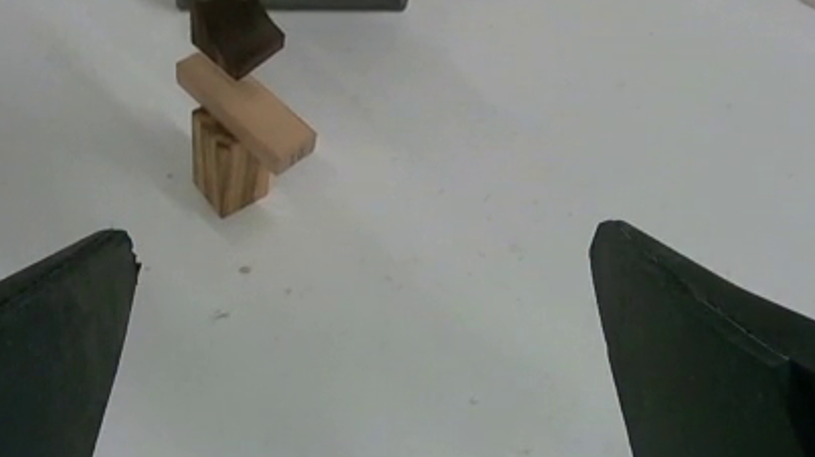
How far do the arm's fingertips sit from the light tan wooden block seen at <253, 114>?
Around 0.232 meters to the light tan wooden block seen at <253, 114>.

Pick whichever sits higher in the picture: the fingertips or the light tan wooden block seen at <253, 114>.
In the picture, the light tan wooden block seen at <253, 114> appears higher than the fingertips.

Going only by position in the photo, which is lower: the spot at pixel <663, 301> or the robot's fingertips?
In the photo, the spot at pixel <663, 301> appears lower than the robot's fingertips.

